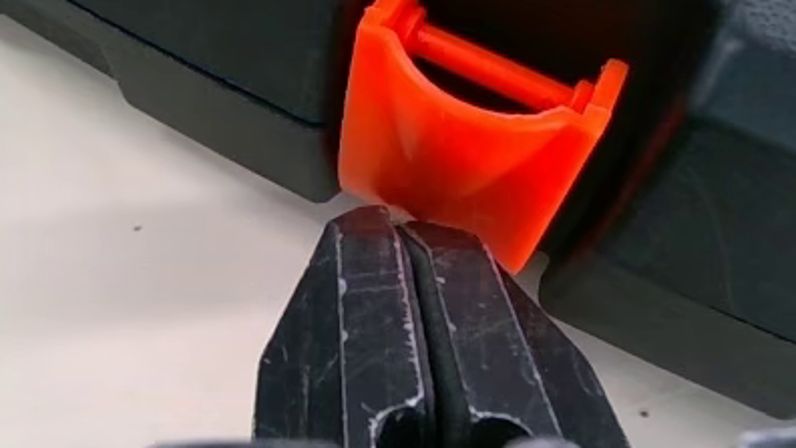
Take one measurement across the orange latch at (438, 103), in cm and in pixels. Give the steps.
Actual size ≈ 2.7 cm
Endpoints: (352, 60), (579, 173)
Apparent size = sqrt((579 - 352)^2 + (173 - 60)^2) = 254 px
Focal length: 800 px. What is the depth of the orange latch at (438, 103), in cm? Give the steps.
Depth = focal length * actual size / apparent size = 800 * 2.7 / 254 = 8.5 cm
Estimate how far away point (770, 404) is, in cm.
10.7
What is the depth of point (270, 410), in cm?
6.7
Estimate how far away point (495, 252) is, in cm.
10.0
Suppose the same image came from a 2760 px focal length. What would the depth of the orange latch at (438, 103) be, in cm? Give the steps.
Depth = focal length * actual size / apparent size = 2760 * 2.7 / 254 = 29.3 cm
